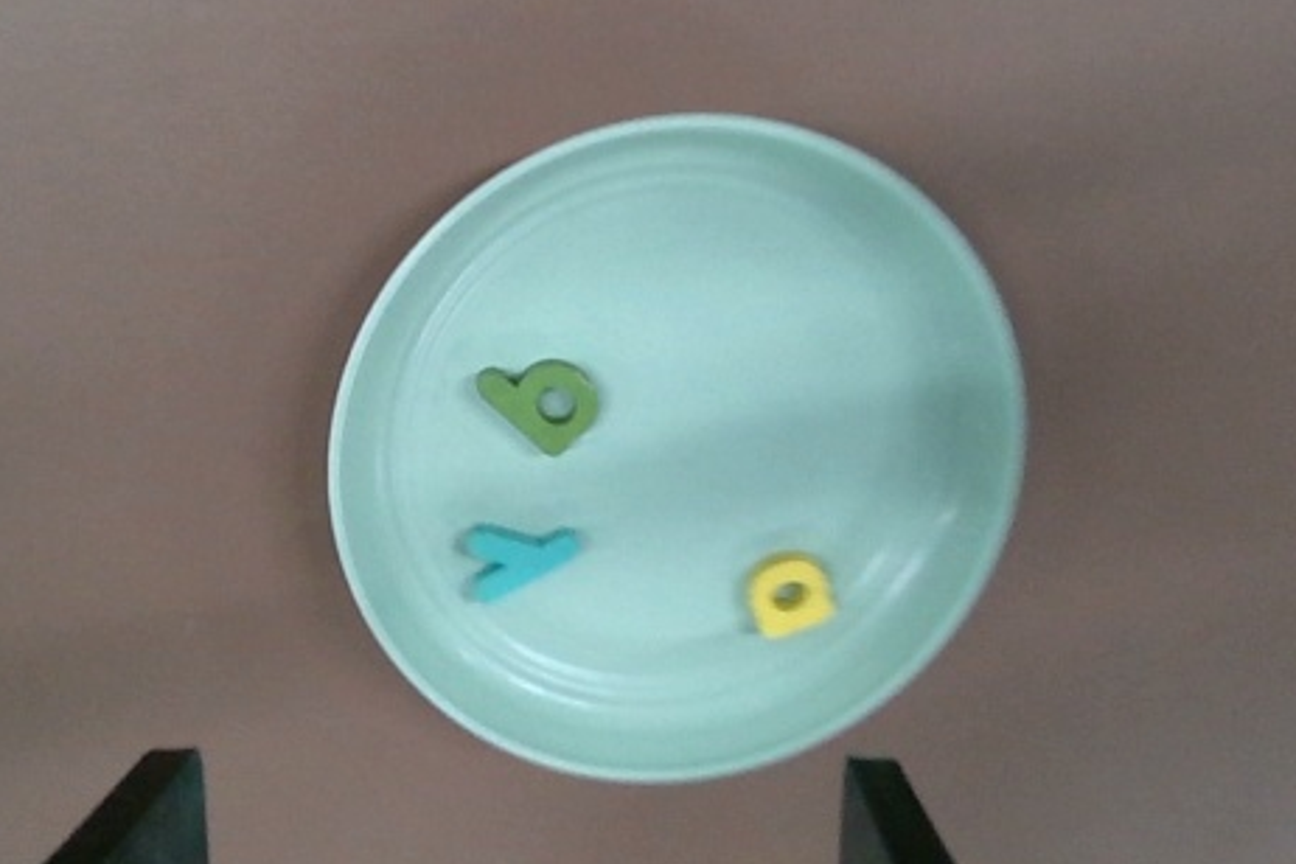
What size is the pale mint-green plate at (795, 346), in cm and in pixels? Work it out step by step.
Real size ≈ 19.6 cm
Edges: (332, 447), (1022, 447)
Size in the image = 1022 − 332 = 690 px
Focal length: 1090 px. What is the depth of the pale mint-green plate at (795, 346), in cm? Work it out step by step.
Distance = focal length × real size / size in the image = 1090 × 19.6 / 690 = 31.0 cm
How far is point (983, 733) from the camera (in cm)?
37.3
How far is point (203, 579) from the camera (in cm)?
32.3
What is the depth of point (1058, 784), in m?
0.383
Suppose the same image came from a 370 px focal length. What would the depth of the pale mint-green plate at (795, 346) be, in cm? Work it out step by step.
Distance = focal length × real size / size in the image = 370 × 19.6 / 690 = 10.5 cm
